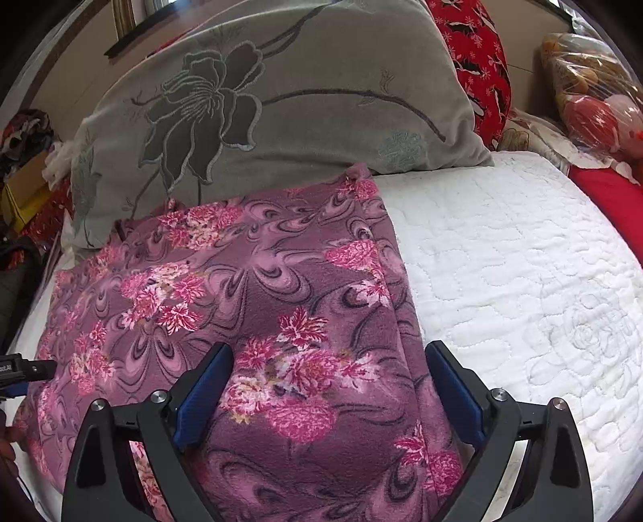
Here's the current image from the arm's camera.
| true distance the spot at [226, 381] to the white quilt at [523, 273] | 17.0 cm |
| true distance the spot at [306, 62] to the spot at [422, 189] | 15.9 cm |
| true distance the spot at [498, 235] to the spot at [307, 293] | 13.7 cm |
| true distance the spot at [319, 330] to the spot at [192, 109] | 24.9 cm |
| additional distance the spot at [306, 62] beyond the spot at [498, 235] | 2.2 cm |
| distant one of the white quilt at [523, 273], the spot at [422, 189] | the spot at [422, 189] |
